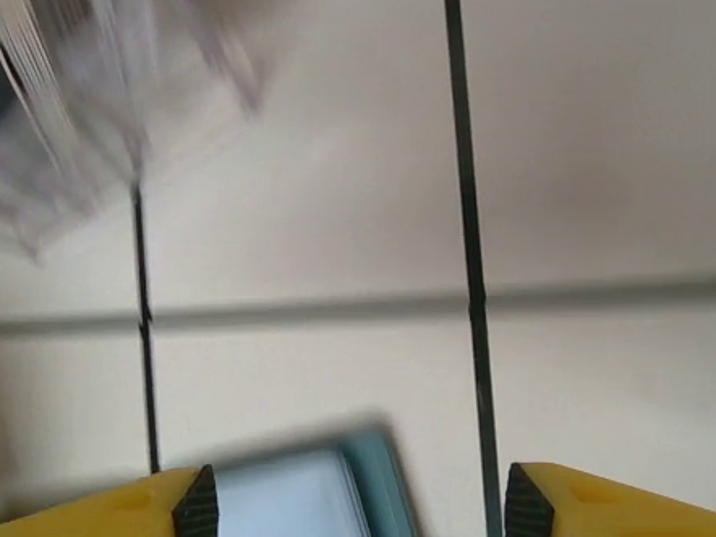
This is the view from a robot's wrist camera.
depth of point (533, 112): 0.147 meters
depth to point (263, 355): 0.175 meters
distance from camera to point (164, 57): 0.161 meters
point (702, 418) z distance from camera: 0.135 meters
point (318, 249) depth: 0.168 meters
point (702, 418) → point (533, 112) length: 0.076 meters
point (391, 484) z distance from camera: 0.158 meters
spatial distance point (164, 57) to point (318, 249): 0.063 meters
